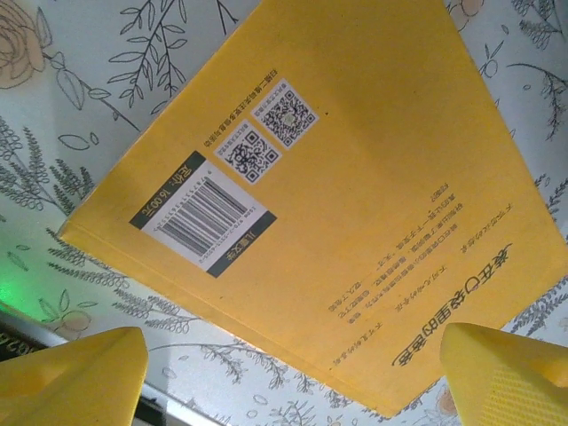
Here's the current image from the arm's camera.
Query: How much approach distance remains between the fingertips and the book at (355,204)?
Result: 54 millimeters
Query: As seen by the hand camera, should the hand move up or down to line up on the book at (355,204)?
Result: Up
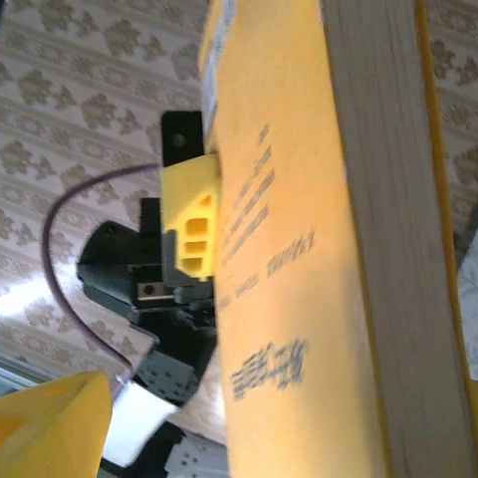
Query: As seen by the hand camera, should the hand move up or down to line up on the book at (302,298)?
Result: Up
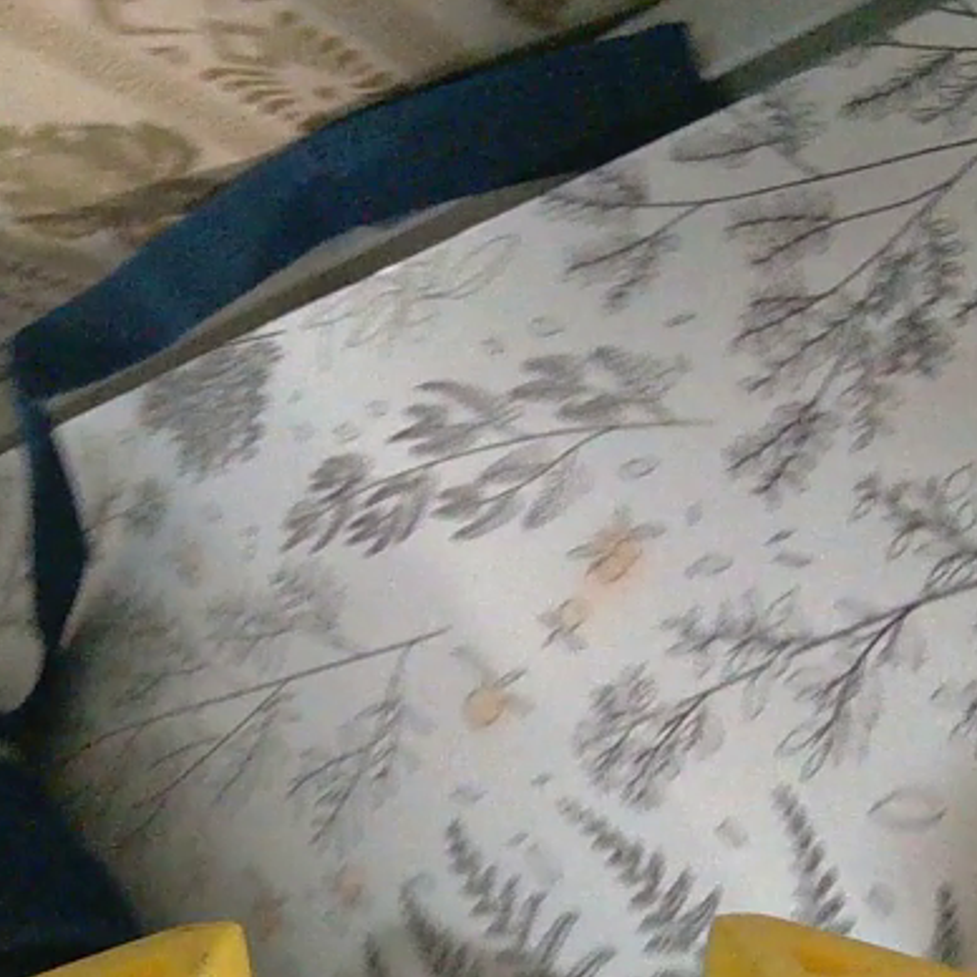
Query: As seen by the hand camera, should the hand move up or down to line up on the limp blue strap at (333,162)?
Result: Up
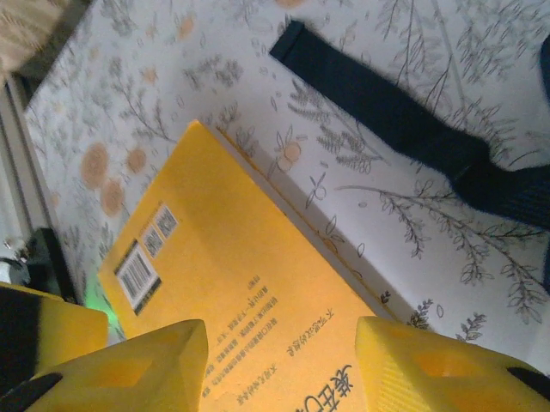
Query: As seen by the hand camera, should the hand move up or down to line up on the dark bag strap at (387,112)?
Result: Up
